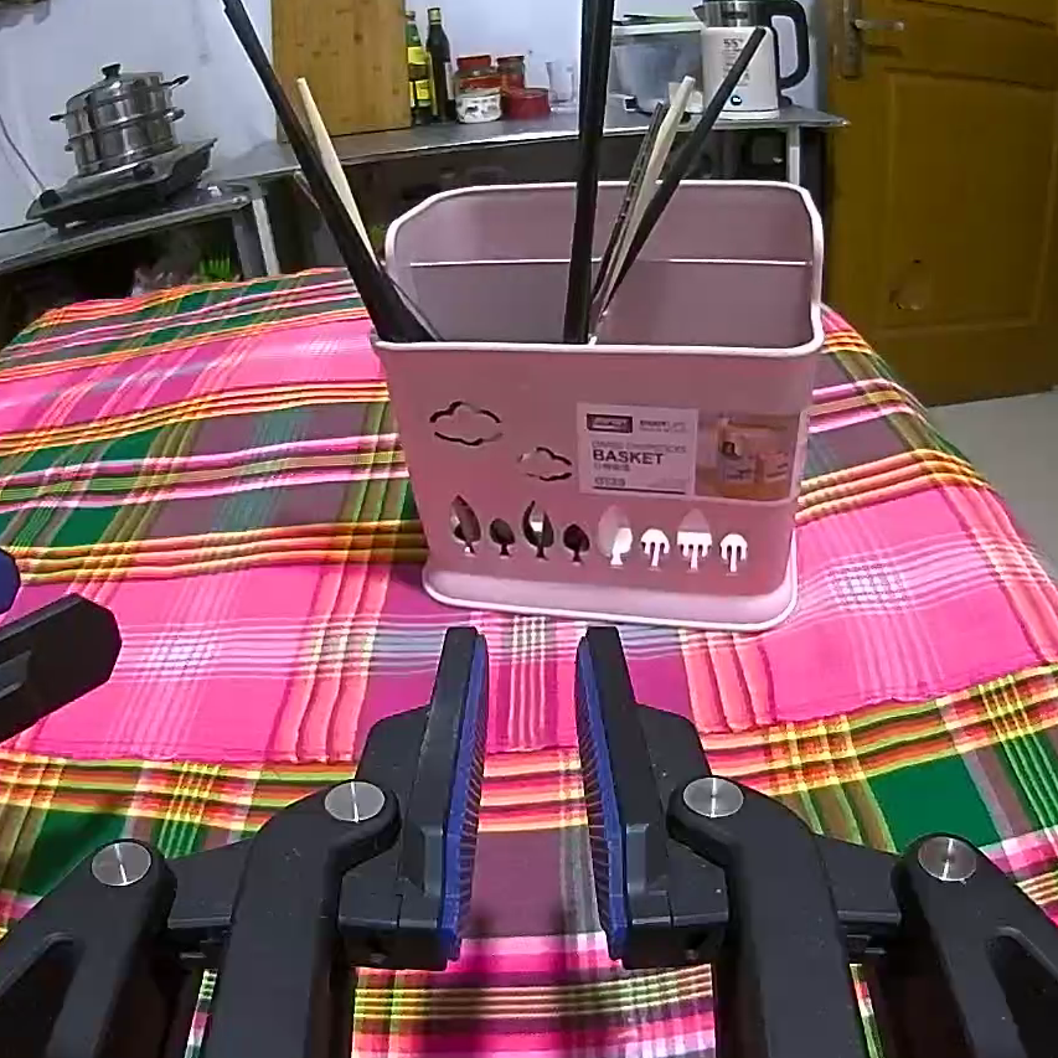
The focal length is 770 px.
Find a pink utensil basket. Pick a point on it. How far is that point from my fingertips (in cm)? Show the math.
Where the fingertips would meet: pixel (530, 672), depth ~ 12.9 cm
Pink utensil basket: pixel (623, 475), depth ~ 24.8 cm
Forward = object depth - fingertip depth = 24.8 - 12.9 = 11.9 cm
Right of the fingertips ~ 3.1 cm
Down from the fingertips ~ -3.2 cm
Total distance = sqrt(forward**2 + right**2 + down**2) = sqrt(11.9**2 + 3.1**2 + (-3.2)**2) = 12.7 cm
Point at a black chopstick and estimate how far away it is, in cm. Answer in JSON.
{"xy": [395, 319], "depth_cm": 24.9}
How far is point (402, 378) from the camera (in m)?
0.249
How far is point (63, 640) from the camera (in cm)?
12.1
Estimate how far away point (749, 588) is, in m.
0.263
